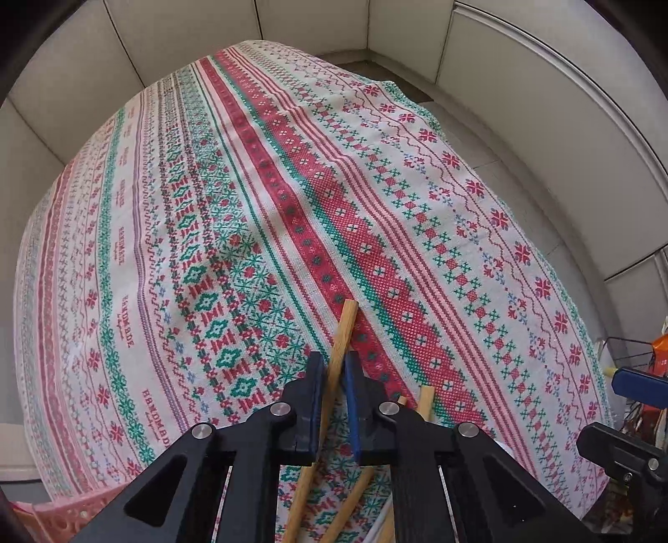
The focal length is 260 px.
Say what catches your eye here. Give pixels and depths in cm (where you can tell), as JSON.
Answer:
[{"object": "patterned tablecloth", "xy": [250, 188], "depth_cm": 16.2}, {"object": "pink plastic basket", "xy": [54, 518]}, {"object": "wooden chopstick", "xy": [344, 330], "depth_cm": 12.8}]

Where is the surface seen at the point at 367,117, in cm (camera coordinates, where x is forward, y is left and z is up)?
(18.1, -2.7, 14.9)

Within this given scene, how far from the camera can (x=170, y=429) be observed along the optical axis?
0.377ft

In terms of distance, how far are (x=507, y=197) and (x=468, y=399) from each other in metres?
0.635

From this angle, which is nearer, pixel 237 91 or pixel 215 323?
pixel 215 323

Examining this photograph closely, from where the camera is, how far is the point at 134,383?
4.79 inches

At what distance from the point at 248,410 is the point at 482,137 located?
2.795ft

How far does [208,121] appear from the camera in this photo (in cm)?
19.0

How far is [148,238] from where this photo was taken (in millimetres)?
154

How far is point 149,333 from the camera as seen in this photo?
0.428 feet

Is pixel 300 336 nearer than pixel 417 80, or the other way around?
pixel 300 336

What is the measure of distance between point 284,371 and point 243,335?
3.0 centimetres

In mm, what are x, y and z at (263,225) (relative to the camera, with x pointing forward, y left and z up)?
(143, 42, 40)

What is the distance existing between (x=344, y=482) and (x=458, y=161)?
0.737 ft

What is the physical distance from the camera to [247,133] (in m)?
0.179

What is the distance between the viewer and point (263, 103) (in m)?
0.191

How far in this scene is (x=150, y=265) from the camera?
0.489 ft
